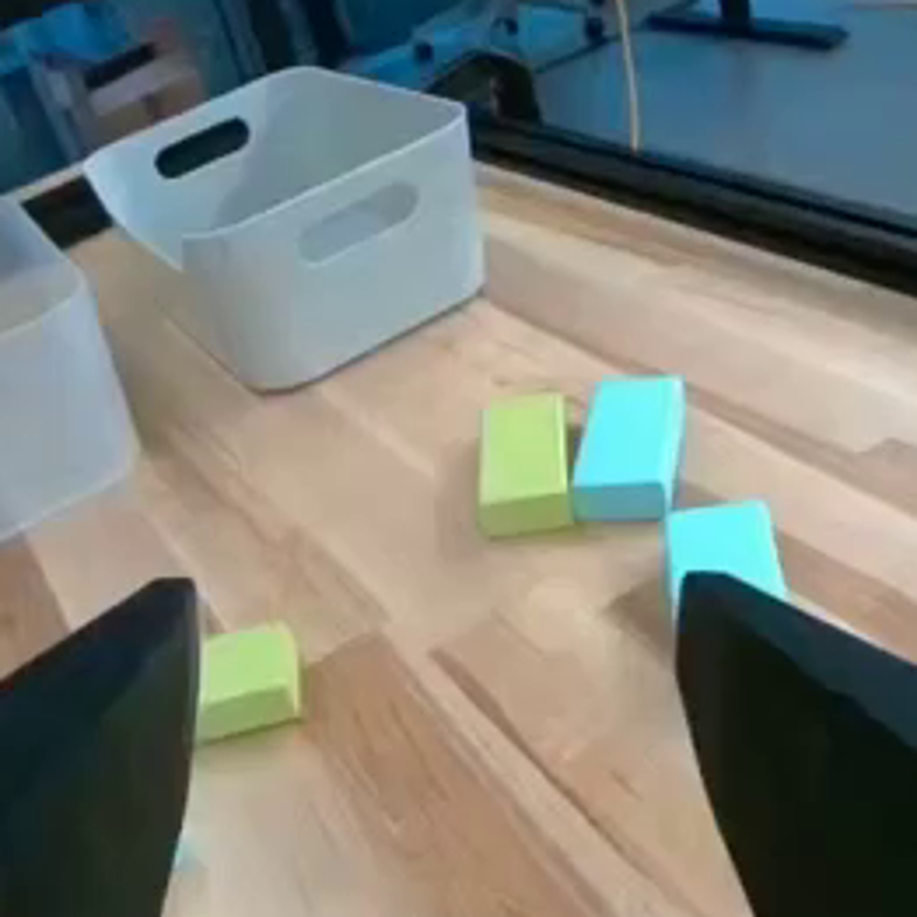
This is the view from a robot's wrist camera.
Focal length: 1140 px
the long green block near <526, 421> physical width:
2.9 centimetres
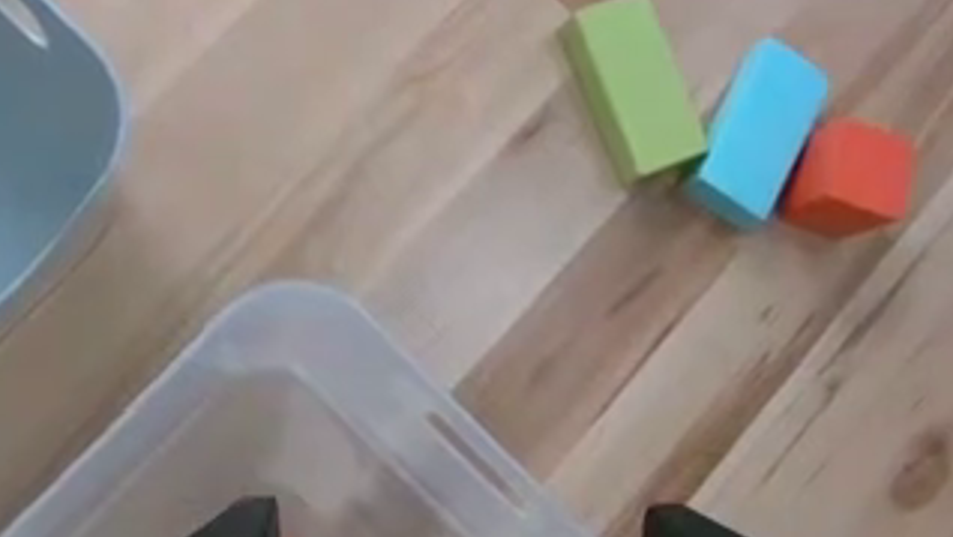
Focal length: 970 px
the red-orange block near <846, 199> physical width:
3.8 centimetres
